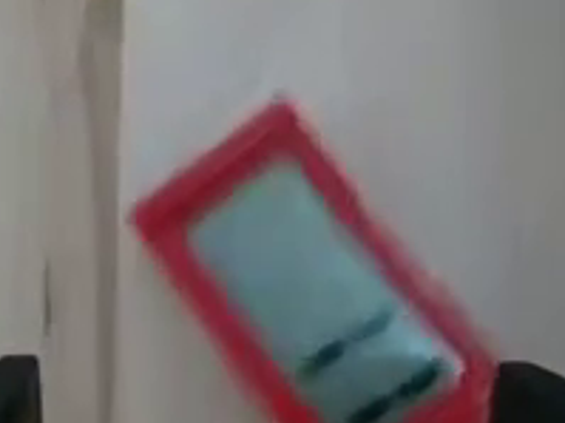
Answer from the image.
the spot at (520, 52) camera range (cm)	17.6
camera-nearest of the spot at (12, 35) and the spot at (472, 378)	spot at (472, 378)
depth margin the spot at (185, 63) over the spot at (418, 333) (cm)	2.7
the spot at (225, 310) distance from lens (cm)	15.8
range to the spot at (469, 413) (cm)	15.1
